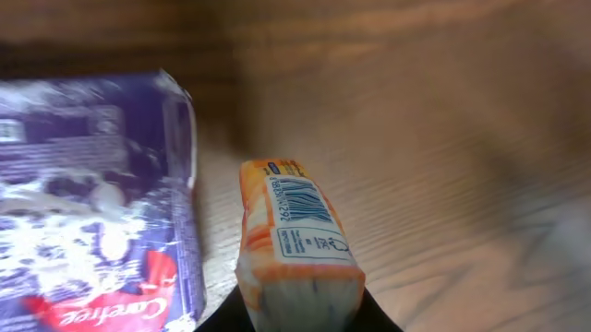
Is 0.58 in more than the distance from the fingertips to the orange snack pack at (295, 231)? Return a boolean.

false

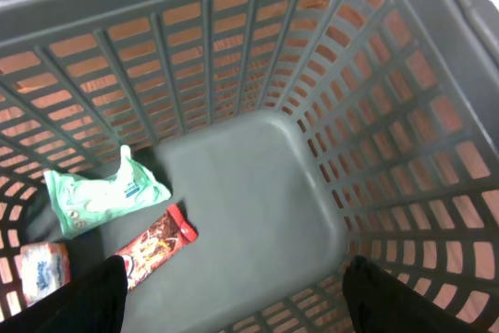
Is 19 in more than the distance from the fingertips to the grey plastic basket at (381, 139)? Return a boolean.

true

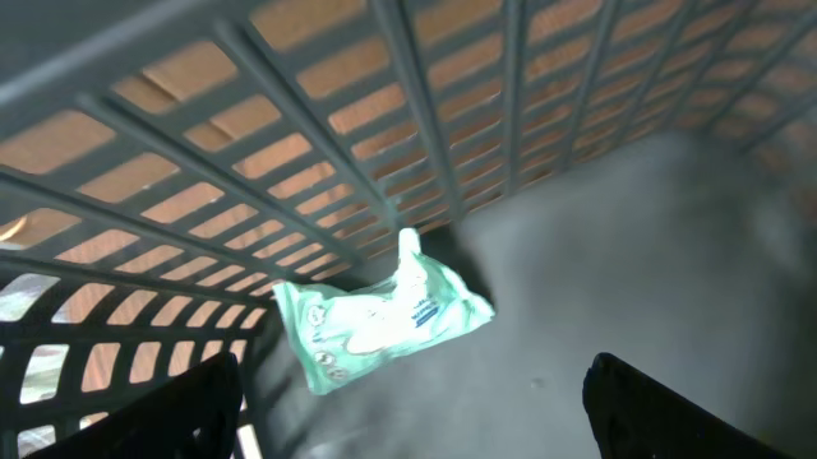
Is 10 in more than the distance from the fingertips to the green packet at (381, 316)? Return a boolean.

true

